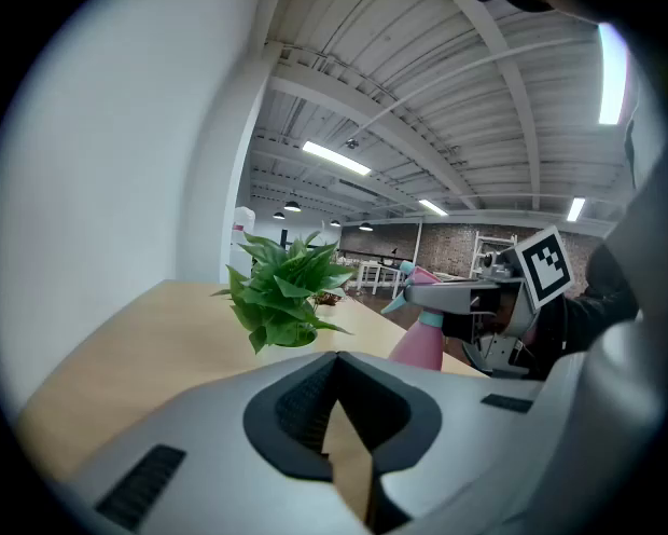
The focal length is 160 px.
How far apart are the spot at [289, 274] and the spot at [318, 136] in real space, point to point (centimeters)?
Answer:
approx 293 centimeters
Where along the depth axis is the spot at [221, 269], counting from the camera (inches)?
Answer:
It's 39 inches away.
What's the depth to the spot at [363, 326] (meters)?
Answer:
About 0.58 meters from the camera.
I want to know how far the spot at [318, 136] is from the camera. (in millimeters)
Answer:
Depth: 2218 millimeters.
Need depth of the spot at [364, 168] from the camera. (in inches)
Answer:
Looks like 87 inches.
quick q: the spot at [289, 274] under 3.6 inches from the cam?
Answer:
no
